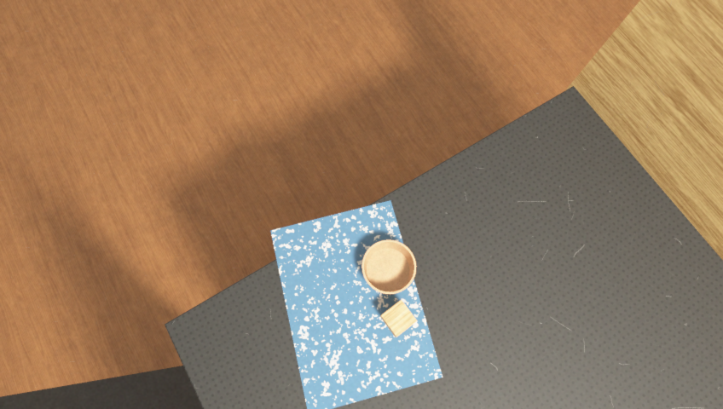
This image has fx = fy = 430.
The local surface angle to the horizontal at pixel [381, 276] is 0°.
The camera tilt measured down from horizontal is 73°.
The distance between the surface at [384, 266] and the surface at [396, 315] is 8.6 cm.
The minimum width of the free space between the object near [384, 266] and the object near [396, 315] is 1.1 cm.
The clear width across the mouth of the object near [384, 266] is 7.7 cm.
